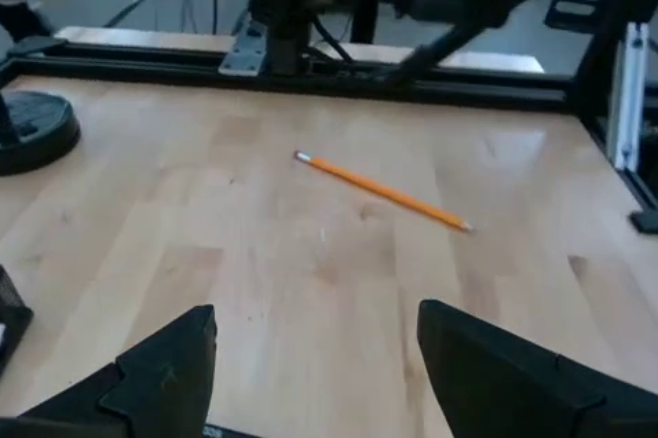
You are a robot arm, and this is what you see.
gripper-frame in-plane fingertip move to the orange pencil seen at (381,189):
0.091 m right, 0.045 m down
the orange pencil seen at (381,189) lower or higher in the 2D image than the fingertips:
higher
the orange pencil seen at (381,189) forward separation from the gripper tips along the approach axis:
0.316 m
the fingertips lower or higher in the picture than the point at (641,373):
higher
